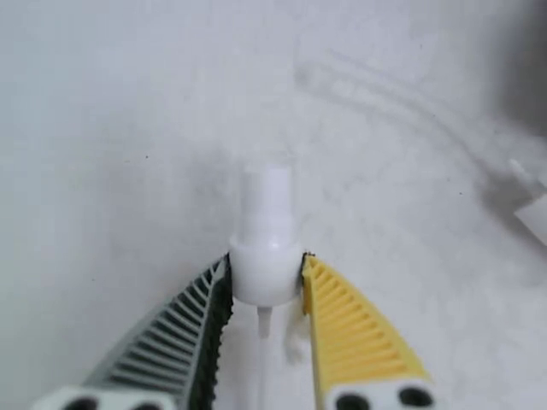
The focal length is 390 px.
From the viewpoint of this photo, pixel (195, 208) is 18.7 cm away.
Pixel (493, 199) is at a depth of 16.0 cm.
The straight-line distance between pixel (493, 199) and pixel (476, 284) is 3.6 cm.
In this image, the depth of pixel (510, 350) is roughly 14.4 cm.
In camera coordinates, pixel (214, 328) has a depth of 10.4 cm.
